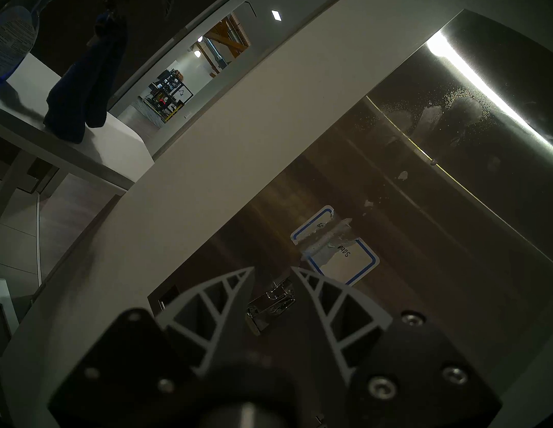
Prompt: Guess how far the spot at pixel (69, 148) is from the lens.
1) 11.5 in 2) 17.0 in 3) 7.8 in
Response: 2

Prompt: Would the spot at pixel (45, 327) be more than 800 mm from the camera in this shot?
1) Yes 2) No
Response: 2

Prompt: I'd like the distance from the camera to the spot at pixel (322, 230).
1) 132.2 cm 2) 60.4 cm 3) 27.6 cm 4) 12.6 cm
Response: 3

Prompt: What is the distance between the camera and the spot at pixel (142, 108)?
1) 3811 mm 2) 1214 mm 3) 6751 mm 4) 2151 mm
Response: 1

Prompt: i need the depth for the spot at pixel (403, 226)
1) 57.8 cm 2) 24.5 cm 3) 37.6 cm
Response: 2

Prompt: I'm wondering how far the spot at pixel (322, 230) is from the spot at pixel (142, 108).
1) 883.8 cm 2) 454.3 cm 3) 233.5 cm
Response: 2

